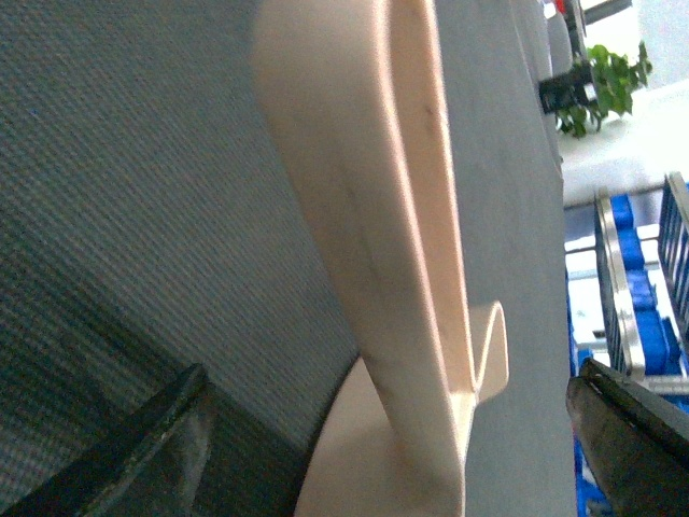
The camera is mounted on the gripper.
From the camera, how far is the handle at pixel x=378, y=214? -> Looks like 61 mm.
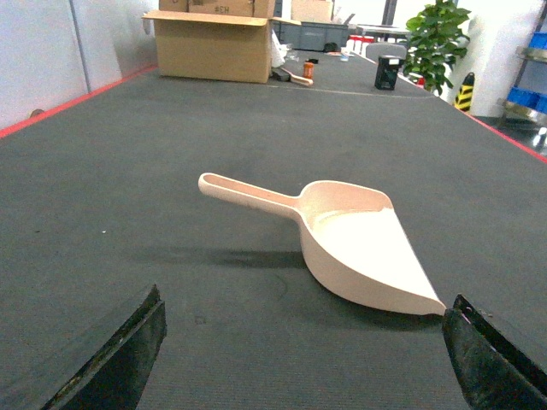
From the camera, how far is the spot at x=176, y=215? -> Looks like 519 mm.
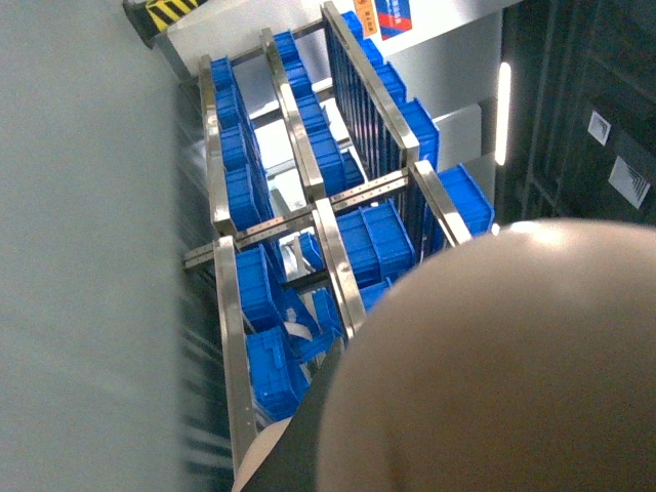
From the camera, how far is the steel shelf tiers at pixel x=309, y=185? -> Looks like 2205 mm.
